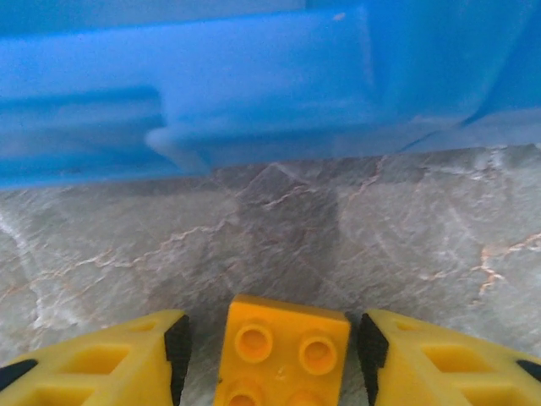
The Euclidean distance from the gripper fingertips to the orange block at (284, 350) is 1.1 centimeters.
